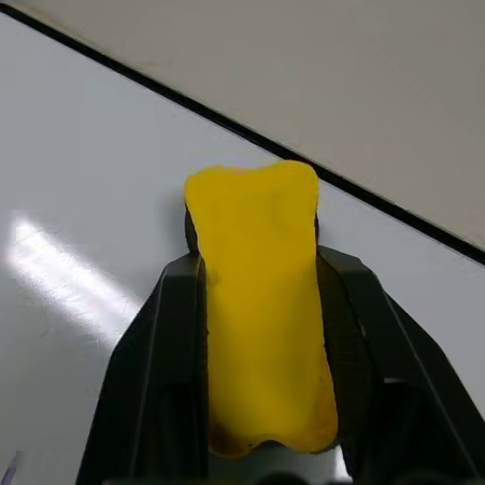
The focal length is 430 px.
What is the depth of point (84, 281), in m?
0.115
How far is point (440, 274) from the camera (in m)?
0.112
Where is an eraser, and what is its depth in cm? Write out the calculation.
Pixel: (264, 301)
Edge pixels: (249, 168), (272, 440)
Apparent size = sqrt((272 - 249)^2 + (440 - 168)^2) = 273 px
Physical size: about 6.3 cm
Distance from the camera = focal length * physical size / apparent size = 430 * 6.3 / 273 = 9.9 cm
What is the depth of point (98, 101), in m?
0.138
